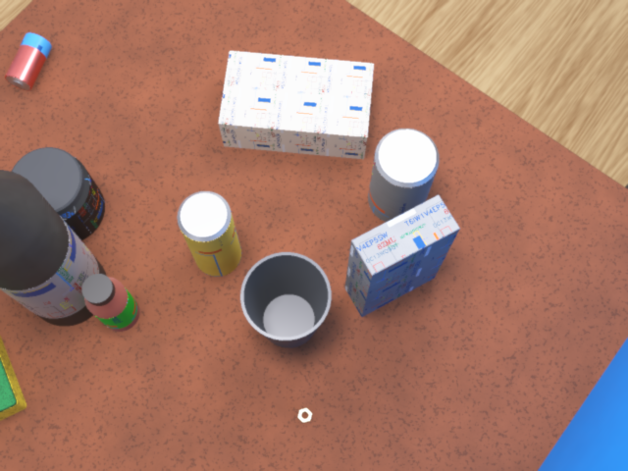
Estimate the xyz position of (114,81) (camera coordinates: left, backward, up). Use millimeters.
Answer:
(244, -1003, 187)

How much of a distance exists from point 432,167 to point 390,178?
4.5 cm

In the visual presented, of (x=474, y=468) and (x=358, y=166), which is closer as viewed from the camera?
(x=474, y=468)

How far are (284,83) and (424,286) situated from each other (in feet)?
0.91

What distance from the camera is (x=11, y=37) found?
40.26 inches

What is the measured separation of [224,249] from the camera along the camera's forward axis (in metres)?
0.84

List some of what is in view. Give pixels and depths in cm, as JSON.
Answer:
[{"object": "cup", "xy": [286, 298], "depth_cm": 91.2}, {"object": "battery", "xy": [28, 62], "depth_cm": 97.7}]

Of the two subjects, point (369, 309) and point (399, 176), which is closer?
point (399, 176)

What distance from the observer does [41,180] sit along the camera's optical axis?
0.86 meters

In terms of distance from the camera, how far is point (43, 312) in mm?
843

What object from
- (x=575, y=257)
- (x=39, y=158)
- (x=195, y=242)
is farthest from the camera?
(x=575, y=257)

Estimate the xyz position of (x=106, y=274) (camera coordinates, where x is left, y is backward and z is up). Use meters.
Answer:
(0.234, -0.925, -0.044)

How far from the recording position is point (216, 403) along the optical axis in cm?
87.9

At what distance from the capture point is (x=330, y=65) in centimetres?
94.0

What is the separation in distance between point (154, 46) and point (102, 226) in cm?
24.0

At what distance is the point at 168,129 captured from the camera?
3.224 feet

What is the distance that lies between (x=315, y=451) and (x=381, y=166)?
306 millimetres

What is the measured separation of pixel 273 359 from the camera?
2.935 feet
